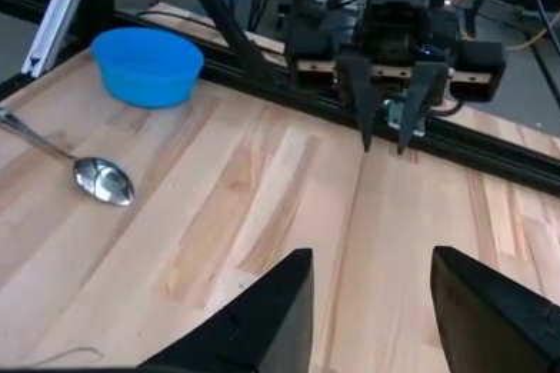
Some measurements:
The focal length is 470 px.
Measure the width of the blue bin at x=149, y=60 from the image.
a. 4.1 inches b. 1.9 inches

a

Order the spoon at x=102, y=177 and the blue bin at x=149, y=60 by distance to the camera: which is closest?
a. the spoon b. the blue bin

a

